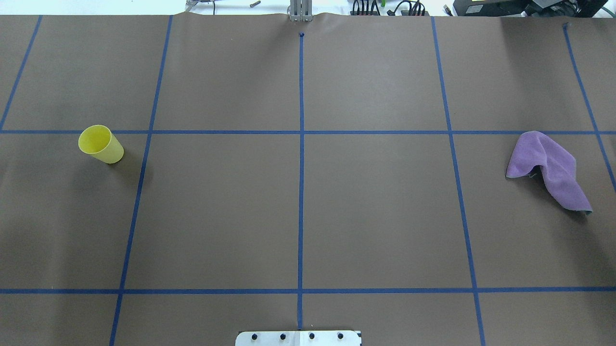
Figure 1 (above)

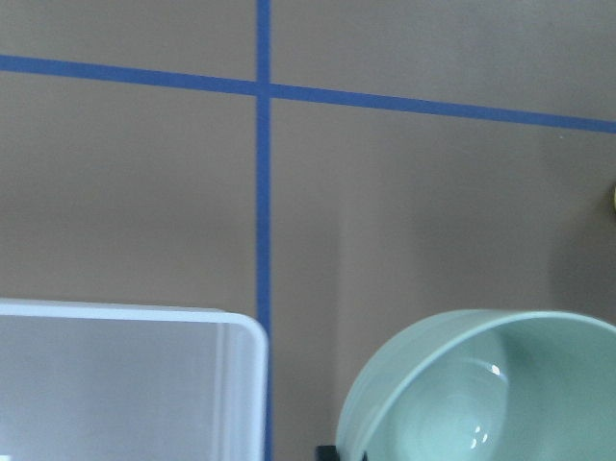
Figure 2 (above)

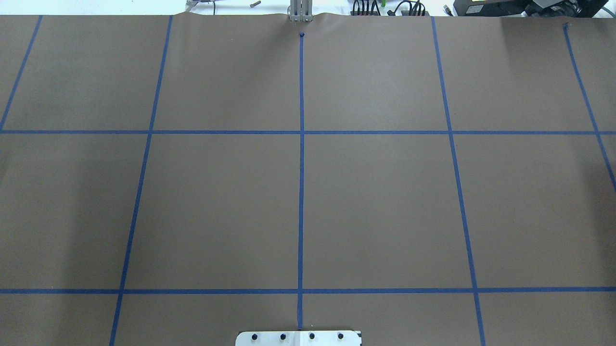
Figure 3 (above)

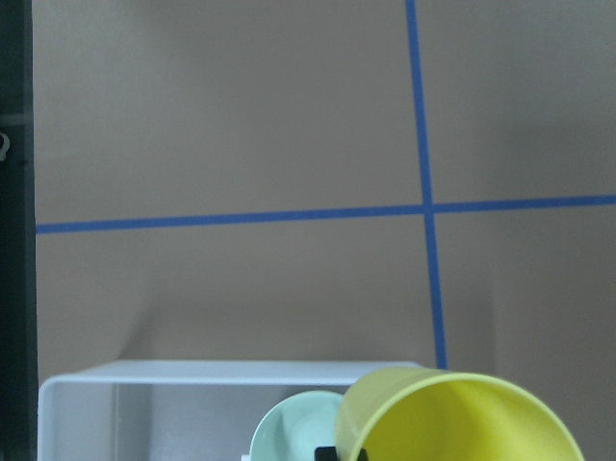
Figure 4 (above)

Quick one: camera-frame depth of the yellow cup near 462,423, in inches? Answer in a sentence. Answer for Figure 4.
The distance between the lens and the yellow cup near 462,423 is 8.7 in.

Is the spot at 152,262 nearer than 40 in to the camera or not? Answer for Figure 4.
Yes

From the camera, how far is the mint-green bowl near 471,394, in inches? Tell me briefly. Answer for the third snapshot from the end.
The mint-green bowl near 471,394 sits 8.0 in from the camera.

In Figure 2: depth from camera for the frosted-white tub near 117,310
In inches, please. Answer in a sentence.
Measured from the camera, the frosted-white tub near 117,310 is 11.3 in away.

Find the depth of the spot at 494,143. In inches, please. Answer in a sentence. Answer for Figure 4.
In camera coordinates, the spot at 494,143 has a depth of 17.6 in.

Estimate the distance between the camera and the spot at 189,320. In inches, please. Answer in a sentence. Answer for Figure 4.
The range from the camera to the spot at 189,320 is 17.5 in.

